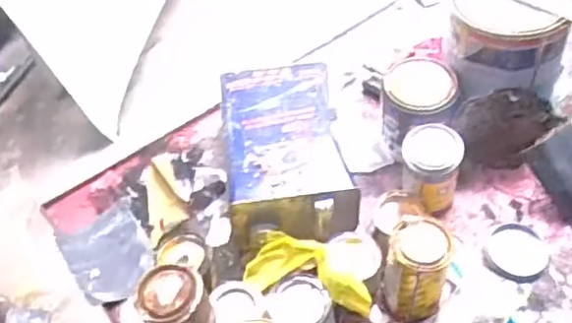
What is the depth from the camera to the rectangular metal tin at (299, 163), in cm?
83.6
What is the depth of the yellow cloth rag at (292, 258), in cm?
74.1
